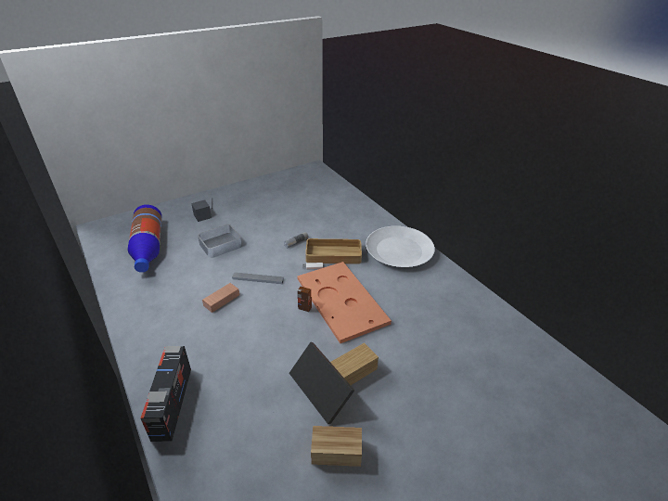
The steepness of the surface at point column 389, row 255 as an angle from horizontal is 1°.
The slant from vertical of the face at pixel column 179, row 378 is 2°.
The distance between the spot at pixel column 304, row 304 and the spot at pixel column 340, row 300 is 8 centimetres.
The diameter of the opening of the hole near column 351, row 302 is 3 centimetres.
